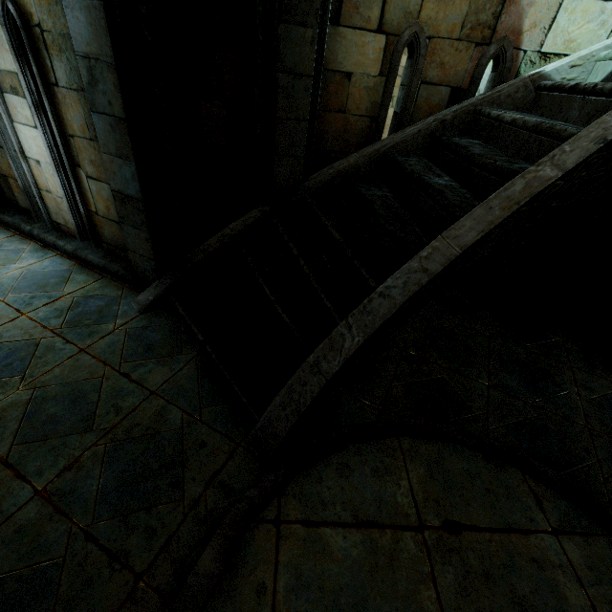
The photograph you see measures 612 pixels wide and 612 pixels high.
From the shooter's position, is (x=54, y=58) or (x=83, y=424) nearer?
(x=83, y=424)

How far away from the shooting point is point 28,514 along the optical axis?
1956 millimetres

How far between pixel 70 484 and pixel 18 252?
3651mm

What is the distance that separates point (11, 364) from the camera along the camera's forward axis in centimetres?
280

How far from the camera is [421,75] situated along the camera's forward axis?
11.4 ft

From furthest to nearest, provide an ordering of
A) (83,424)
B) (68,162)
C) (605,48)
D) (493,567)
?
(68,162), (605,48), (83,424), (493,567)

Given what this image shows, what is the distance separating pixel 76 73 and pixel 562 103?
4306mm

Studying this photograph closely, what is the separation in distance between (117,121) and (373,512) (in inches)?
151

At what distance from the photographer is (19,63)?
10.3ft

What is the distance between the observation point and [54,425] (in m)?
2.42

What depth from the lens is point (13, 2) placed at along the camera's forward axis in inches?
110

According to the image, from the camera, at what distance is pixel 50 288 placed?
3.69 meters

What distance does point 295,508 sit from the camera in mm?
2168

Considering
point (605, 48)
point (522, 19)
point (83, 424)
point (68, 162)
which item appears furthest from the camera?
point (68, 162)

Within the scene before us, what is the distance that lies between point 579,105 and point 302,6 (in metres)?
2.36

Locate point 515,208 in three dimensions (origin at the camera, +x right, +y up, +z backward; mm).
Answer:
(1136, 525, -1656)

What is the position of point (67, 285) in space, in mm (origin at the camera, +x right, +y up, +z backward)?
(-2938, 253, -3768)

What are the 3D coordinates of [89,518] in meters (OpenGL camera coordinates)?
(-1.40, -1.38, -1.98)

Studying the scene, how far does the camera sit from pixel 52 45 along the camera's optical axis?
9.41ft

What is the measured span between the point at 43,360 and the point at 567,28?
6.05 meters

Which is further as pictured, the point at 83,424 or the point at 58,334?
the point at 58,334

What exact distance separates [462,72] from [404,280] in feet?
9.90

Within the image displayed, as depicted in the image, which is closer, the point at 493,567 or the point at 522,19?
the point at 493,567
